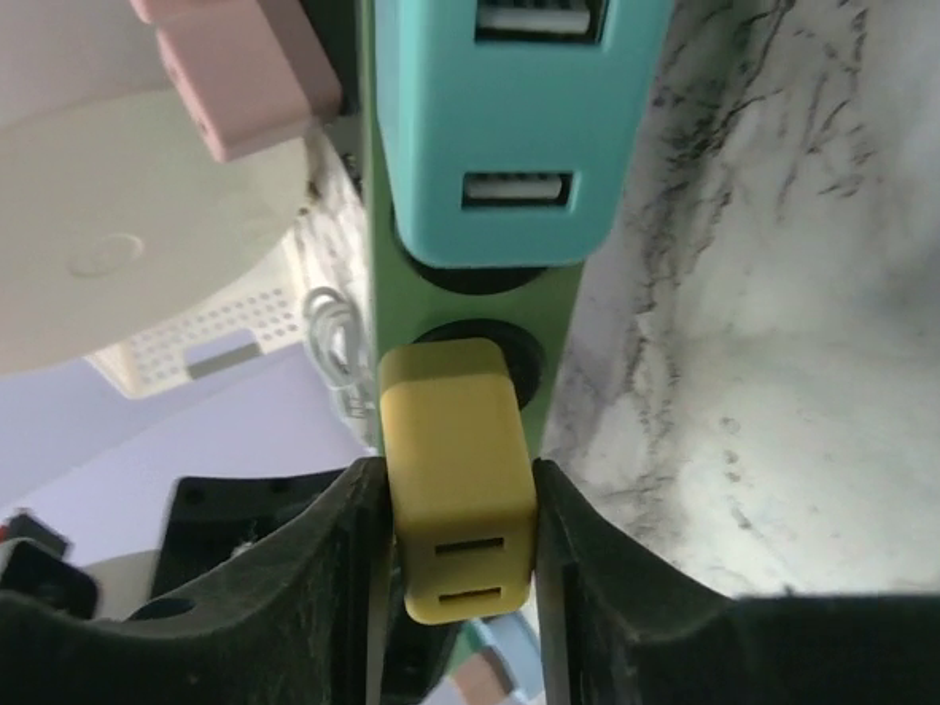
the small yellow plug - width - 26 mm
Euclidean distance the pink block at column 256, row 83 to the small yellow plug at column 457, row 460 - 156 mm
more remote of the pink block at column 256, row 83 and the small yellow plug - the pink block
longest extent of the small yellow plug - 55 mm
